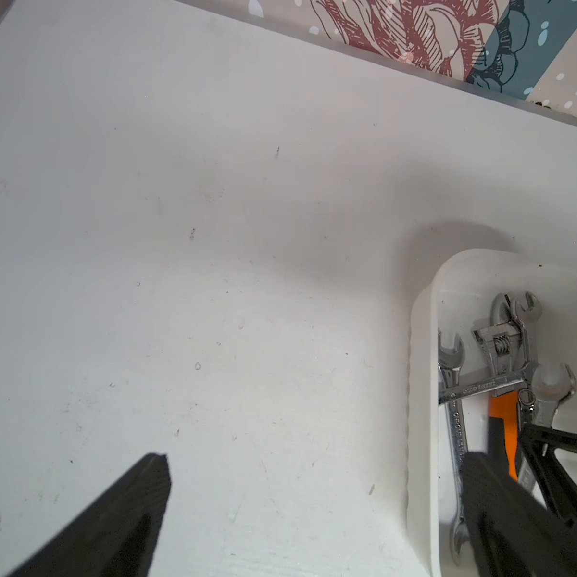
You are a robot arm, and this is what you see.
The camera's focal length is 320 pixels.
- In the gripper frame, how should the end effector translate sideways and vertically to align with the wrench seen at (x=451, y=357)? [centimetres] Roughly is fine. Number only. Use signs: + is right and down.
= (13, 11)
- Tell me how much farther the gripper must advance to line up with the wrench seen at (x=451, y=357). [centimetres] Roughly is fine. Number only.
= 18
